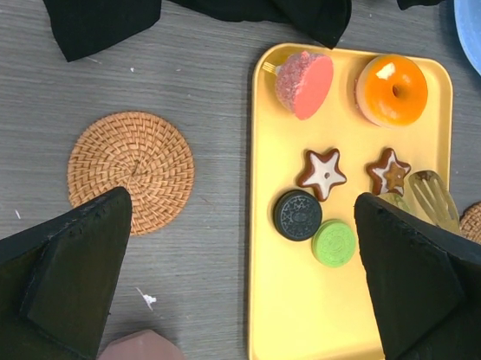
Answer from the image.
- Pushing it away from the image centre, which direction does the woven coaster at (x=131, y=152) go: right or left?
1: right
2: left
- 2
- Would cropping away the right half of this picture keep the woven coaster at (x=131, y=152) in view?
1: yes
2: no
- 1
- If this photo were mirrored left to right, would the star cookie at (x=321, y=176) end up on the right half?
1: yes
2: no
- 2
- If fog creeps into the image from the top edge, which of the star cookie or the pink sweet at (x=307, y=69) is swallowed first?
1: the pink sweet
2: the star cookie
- 1
